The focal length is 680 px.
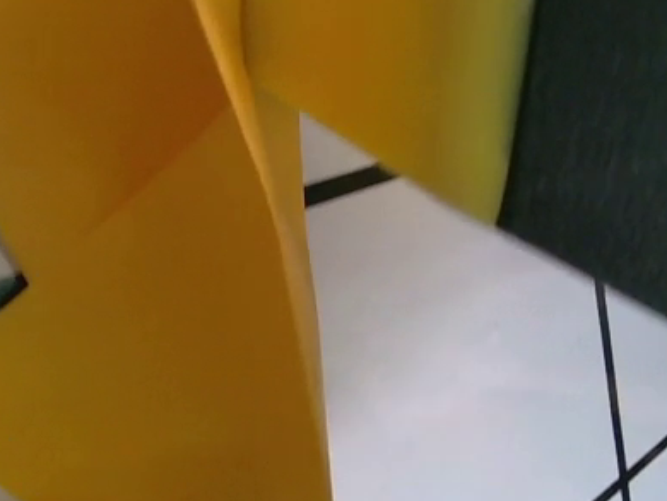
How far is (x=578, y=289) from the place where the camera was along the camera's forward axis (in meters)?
0.166

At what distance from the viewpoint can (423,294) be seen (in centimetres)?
13.5

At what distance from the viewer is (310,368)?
116 mm

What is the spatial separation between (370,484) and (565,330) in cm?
6.6

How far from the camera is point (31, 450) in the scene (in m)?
0.091

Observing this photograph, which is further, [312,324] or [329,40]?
[312,324]

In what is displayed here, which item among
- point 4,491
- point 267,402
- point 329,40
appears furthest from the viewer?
point 267,402

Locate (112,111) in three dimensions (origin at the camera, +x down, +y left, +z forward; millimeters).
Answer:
(-19, 31, 97)

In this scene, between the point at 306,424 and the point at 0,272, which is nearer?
the point at 0,272

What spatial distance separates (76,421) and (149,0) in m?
0.061

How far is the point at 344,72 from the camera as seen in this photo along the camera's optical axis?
0.215ft

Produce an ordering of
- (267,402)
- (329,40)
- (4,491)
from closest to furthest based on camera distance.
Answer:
(329,40) < (4,491) < (267,402)

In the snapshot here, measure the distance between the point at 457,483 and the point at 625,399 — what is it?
66 millimetres

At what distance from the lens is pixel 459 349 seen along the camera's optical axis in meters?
0.142

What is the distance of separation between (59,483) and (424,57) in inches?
3.01

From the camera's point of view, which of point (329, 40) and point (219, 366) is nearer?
point (329, 40)

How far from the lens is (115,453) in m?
0.098

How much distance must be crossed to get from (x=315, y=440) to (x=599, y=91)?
8.3 cm

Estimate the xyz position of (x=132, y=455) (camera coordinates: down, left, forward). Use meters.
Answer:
(0.031, 0.030, 0.099)

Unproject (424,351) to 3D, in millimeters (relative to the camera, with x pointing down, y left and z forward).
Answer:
(20, -18, 135)

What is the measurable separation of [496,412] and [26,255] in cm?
10.4

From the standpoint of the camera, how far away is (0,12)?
89 mm

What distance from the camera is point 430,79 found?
5.6 cm
